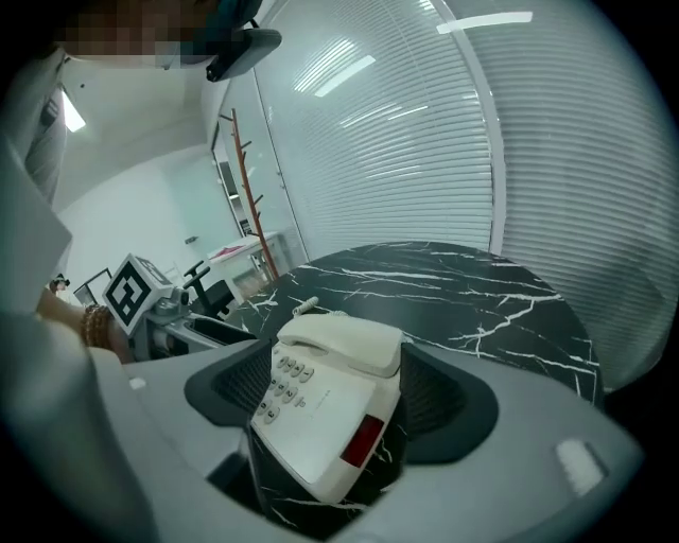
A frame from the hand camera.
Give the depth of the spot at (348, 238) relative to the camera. About 34.5 inches
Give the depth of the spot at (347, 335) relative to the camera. About 7.0 inches
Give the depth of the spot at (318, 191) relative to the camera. About 33.7 inches
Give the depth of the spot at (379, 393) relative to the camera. About 5.0 inches
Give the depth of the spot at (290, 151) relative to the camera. About 33.0 inches
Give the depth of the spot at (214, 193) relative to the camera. About 89.9 inches
